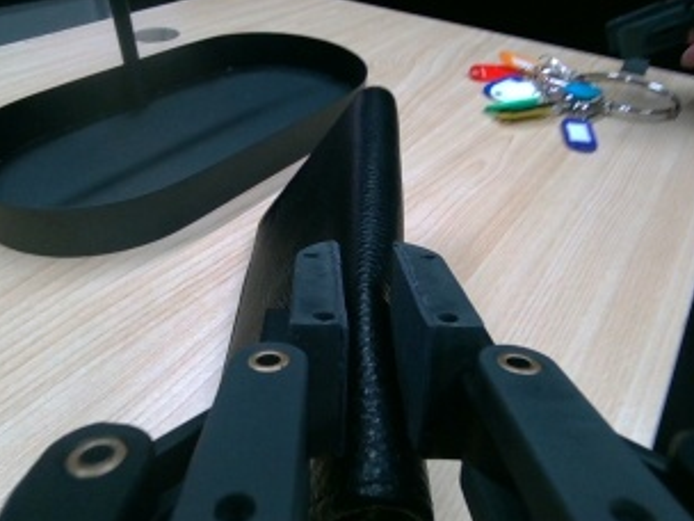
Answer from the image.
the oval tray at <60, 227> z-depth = 9.2 inches
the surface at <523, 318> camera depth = 9.3 inches
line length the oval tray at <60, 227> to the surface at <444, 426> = 8.7 inches
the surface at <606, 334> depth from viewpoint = 9.1 inches
